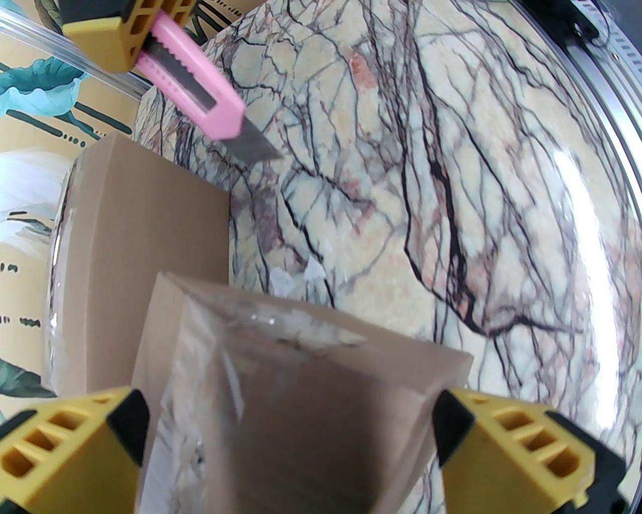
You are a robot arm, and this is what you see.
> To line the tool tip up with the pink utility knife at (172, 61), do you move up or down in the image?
Up.
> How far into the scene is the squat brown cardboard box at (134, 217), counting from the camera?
0.259 m.
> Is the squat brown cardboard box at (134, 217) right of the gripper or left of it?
Left.
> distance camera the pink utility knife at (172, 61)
0.126 m.
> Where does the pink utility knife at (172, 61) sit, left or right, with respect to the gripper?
Left.
